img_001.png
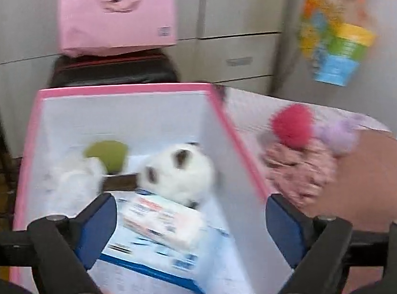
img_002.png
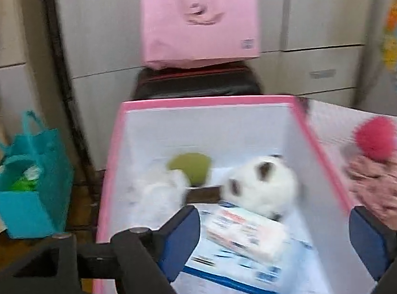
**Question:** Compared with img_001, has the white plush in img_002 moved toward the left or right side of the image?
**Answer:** right

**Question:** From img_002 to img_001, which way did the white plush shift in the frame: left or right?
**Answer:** left

